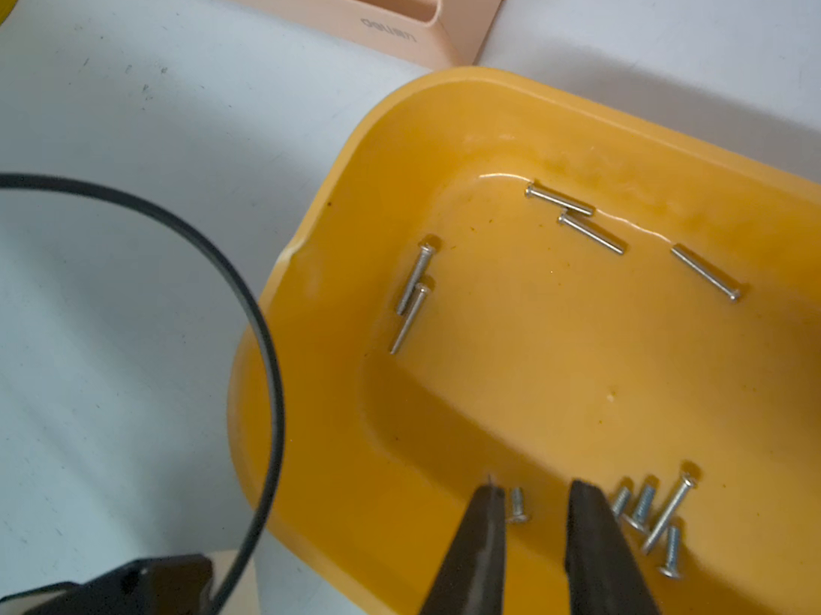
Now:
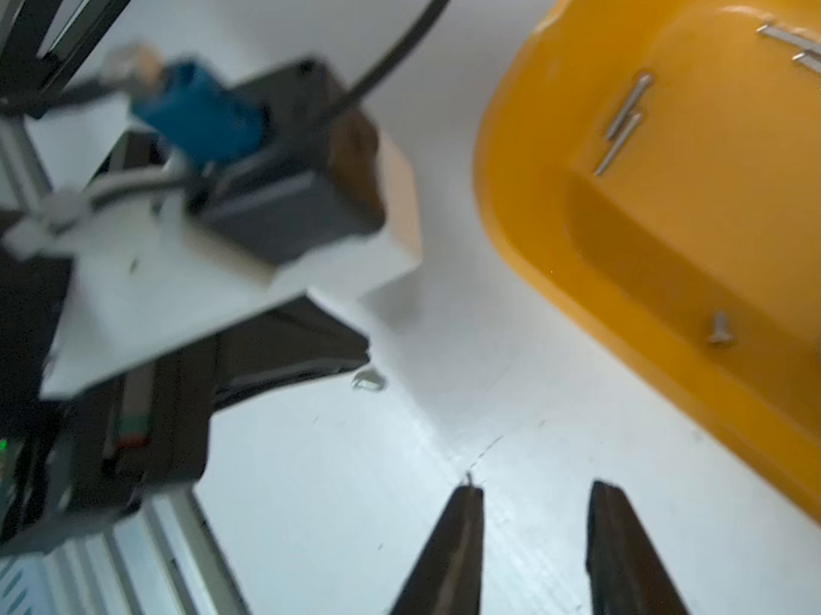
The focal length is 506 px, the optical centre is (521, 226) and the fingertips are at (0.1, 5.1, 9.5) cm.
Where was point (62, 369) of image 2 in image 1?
out of view
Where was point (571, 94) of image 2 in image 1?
[347, 288]
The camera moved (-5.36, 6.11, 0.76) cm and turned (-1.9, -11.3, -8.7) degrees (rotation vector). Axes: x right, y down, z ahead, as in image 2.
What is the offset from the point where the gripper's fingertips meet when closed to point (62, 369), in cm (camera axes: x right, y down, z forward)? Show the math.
In image 1: out of view, so can't triangulate
Depth by eye ≈ 12.2 cm
Right of the camera ≈ -11.1 cm
Down from the camera ≈ 3.2 cm
Offset = (right, down, depth) - fingertips = (-11.1, 3.2, 12.2) - (0.1, 5.1, 9.5) = (-11.2, -1.9, 2.7) cm
Would closing now pinch that exact spot? no
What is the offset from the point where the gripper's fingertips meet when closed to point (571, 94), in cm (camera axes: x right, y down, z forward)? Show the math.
In image 1: (347, 288)
Lens distortion: small, but non-square pixels can throw off triangulation
Depth by eye ≈ 21.5 cm
Right of the camera ≈ 2.1 cm
Down from the camera ≈ -5.2 cm
Offset = (right, down, depth) - fingertips = (2.1, -5.2, 21.5) - (0.1, 5.1, 9.5) = (2.0, -10.3, 12.0) cm
Would closing now pinch that exact spot? no
